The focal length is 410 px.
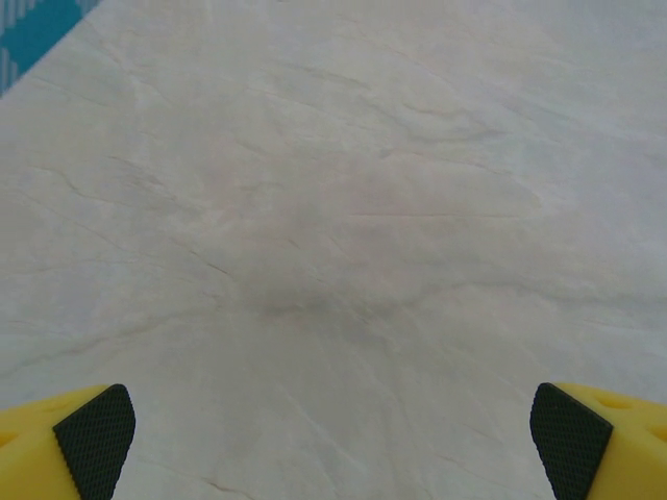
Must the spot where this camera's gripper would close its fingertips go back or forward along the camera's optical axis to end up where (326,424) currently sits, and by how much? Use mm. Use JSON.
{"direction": "forward", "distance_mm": 97}

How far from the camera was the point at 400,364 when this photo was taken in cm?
20.4

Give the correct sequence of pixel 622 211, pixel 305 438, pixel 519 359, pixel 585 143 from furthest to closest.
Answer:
pixel 585 143
pixel 622 211
pixel 519 359
pixel 305 438

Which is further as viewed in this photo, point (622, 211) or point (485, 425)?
point (622, 211)

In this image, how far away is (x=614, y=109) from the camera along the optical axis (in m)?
0.295

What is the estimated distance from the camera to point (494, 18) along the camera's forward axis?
1.116ft

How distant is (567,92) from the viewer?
0.991 ft

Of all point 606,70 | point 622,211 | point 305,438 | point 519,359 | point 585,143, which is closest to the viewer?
point 305,438

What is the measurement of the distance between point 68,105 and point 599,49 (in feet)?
1.325

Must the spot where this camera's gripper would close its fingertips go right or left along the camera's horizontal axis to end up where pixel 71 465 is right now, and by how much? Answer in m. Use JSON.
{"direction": "left", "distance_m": 0.047}

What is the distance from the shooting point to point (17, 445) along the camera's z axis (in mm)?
66

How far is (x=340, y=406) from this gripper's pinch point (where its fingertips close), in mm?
108

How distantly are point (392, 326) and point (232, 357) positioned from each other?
82 millimetres

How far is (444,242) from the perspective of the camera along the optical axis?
238mm

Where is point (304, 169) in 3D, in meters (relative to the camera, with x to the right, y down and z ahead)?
(-0.014, -0.052, 0.258)

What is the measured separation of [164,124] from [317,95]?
106mm

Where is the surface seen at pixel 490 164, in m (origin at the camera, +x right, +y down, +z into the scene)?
(0.107, -0.057, 0.267)

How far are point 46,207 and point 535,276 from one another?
0.934 ft

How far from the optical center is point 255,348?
0.204 meters

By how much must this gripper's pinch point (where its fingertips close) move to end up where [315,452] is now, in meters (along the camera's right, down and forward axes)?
(-0.006, 0.056, 0.091)

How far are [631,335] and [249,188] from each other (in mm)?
228

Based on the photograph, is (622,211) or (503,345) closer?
(503,345)

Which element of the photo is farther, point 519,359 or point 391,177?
point 391,177

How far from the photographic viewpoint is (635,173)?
0.269m

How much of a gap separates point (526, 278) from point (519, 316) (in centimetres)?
2.4

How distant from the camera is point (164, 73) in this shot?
11.50 inches

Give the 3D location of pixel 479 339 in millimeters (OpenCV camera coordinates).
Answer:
(79, 46, 212)
